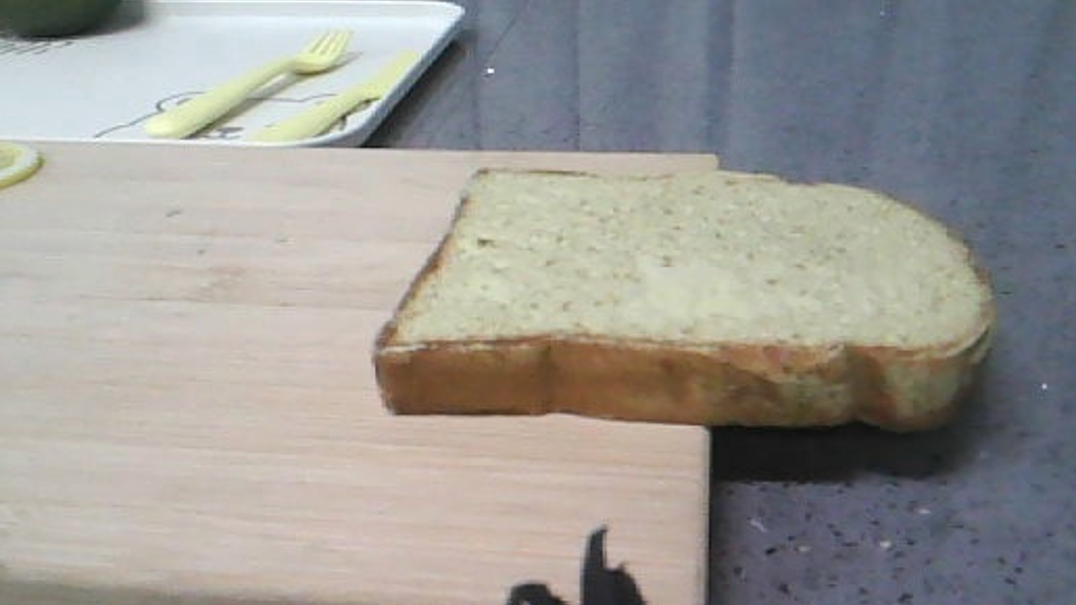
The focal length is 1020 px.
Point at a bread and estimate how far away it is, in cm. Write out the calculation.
Position in the image: (699, 297)
Endpoints: (411, 289), (993, 306)
Size in the image = √((993 − 411)² + (306 − 289)²) = 582 px
Real size ≈ 14.1 cm
Depth = focal length × real size / size in the image = 1020 × 14.1 / 582 = 24.7 cm
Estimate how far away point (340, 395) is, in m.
0.25
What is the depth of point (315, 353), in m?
0.27
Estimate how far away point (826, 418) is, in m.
0.23
